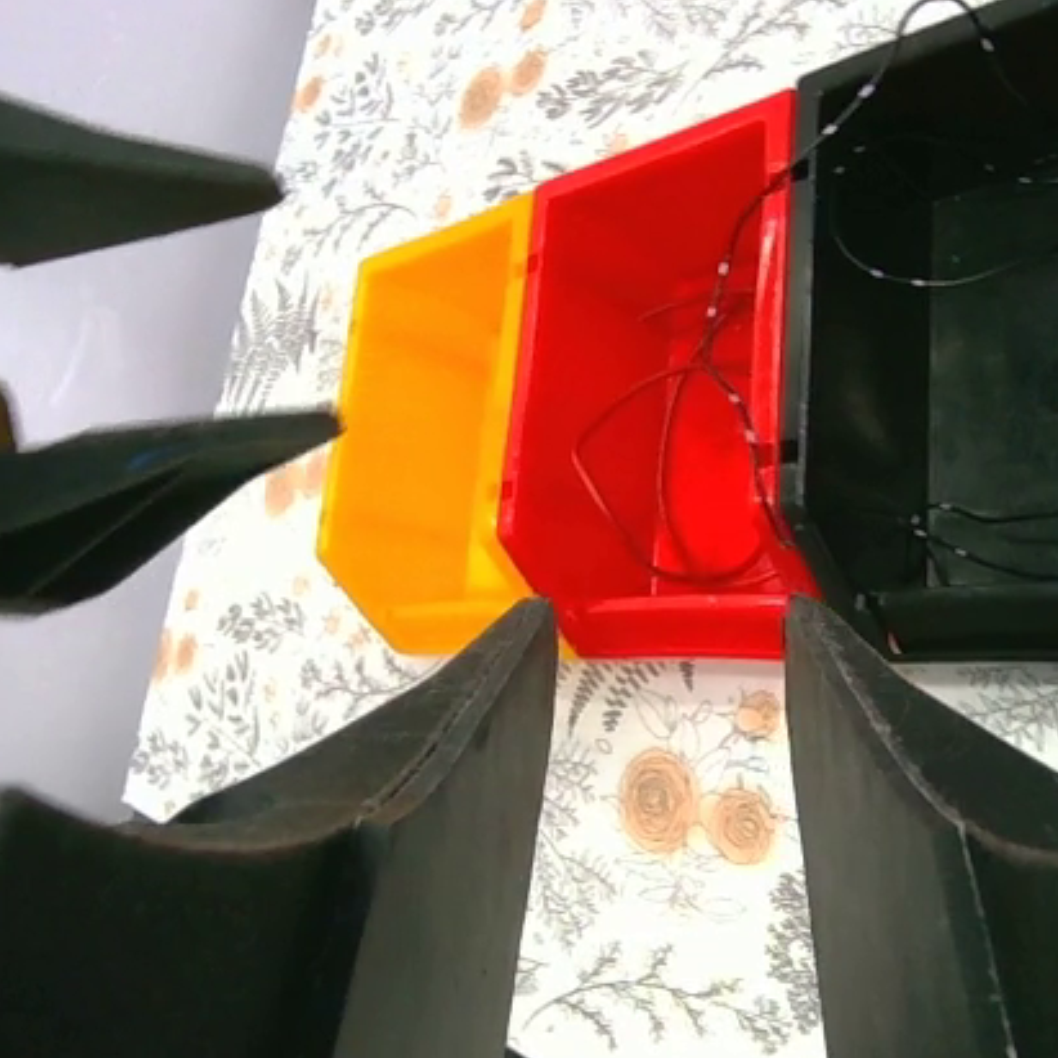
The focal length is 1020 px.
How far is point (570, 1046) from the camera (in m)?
0.39
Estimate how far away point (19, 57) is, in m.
0.66
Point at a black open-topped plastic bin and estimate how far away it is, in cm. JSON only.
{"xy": [1033, 446], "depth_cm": 32.2}
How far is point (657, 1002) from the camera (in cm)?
37.0
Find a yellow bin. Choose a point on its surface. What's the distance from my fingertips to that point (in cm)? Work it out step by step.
Where the fingertips would meet: at (668, 625), depth: about 14.9 cm
Yellow bin: at (410, 503), depth: about 46.9 cm
Ahead = object depth - fingertip depth = 46.9 - 14.9 = 32.0 cm
Right of the fingertips: about -12.3 cm
Down from the fingertips: about -1.5 cm
Straight-line distance = sqrt(ahead^2 + right^2 + down^2) = sqrt(32.0^2 + (-12.3)^2 + (-1.5)^2) = 34.3 cm
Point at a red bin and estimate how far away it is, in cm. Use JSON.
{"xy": [639, 495], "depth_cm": 41.2}
